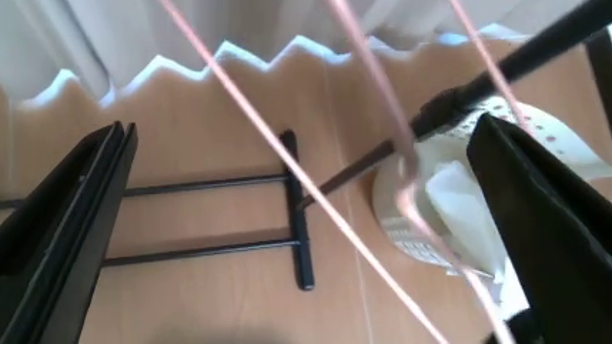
Guess how far pixel (150, 207) is from the lens. Give it in mm.
1127

Is pixel (303, 296) farther from the camera than pixel (587, 80), or is it the other way around?
pixel (587, 80)

How distant is pixel (303, 296) from pixel (244, 227), in mm?
219

